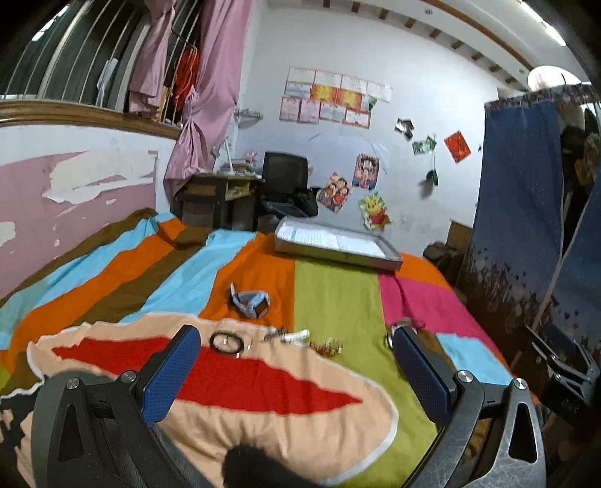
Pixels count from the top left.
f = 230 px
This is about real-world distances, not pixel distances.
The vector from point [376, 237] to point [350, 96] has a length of 2.1 m.
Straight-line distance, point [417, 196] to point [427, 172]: 0.3 m.
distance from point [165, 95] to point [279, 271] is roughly 1.2 m
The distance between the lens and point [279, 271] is 0.5 m.
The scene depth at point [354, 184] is 2.3 m.
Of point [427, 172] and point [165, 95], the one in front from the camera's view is point [165, 95].
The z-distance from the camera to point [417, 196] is 2.3 m.
